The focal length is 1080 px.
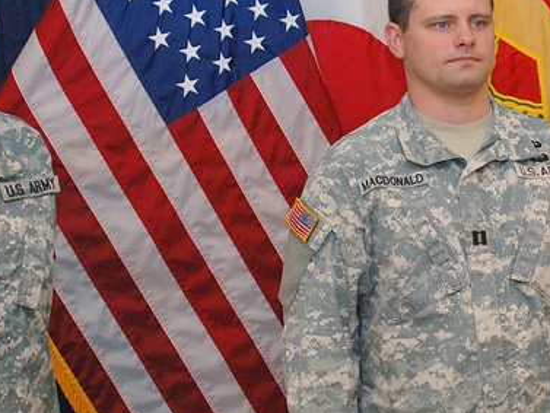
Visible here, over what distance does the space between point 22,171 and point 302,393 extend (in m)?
0.62

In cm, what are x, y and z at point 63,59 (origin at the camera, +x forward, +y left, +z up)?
(234, 46, 32)

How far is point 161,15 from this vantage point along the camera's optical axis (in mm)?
2374

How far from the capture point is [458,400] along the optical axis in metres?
1.86

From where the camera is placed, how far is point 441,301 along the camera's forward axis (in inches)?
73.8

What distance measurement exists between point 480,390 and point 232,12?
102 cm

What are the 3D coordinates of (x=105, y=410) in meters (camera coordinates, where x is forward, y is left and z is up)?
(2.36, 0.36, -0.43)

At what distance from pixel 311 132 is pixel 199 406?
649 mm

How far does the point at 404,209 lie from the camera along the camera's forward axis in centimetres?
189

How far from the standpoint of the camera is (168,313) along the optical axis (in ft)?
7.78

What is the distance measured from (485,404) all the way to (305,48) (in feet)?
3.06

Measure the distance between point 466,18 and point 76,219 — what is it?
949mm

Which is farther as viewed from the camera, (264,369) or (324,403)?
(264,369)

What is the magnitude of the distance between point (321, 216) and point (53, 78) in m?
0.77

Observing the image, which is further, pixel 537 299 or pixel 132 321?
pixel 132 321

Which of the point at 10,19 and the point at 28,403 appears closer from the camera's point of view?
the point at 28,403

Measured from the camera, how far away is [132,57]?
2361mm

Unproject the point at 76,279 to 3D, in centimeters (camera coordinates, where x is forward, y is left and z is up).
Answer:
(233, 42, -15)

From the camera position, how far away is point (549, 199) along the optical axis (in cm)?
191

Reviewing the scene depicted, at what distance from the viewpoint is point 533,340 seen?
1.88 m

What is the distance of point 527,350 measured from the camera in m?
1.88
